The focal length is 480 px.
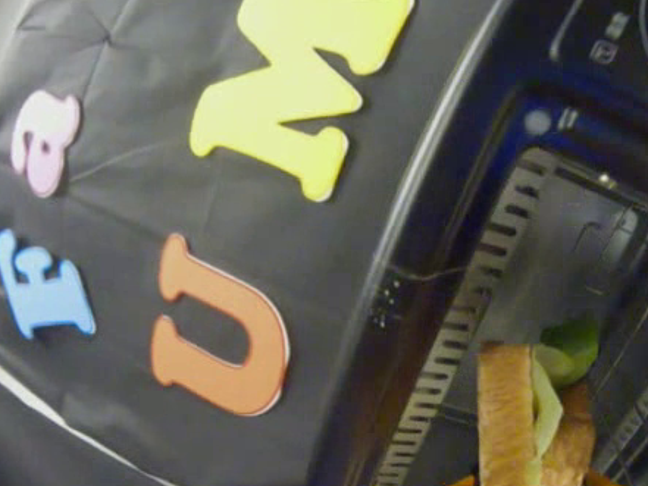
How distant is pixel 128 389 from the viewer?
0.900m

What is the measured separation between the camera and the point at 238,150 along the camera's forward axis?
712 millimetres

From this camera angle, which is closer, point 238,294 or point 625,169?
point 625,169

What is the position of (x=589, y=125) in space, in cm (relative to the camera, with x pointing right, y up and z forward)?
(5.2, 3.0, 8.5)

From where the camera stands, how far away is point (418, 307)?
0.103 m

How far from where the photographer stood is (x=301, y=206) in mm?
674

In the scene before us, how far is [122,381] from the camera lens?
904 mm

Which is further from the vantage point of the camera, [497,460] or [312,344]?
[312,344]

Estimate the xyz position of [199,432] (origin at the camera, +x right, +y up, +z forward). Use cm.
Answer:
(-26.6, -37.8, 83.0)

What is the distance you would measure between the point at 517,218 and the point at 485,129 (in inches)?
0.90

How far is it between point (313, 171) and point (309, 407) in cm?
40.3

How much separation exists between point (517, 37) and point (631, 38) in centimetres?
2.4

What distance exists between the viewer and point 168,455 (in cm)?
87.6

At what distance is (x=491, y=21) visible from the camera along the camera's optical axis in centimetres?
8.4

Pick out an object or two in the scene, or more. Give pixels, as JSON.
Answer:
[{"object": "sandwich", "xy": [532, 460]}]

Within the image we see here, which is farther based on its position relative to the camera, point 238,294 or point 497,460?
point 238,294

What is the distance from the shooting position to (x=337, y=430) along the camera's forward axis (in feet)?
0.382

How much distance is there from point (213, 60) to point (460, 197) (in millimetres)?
738
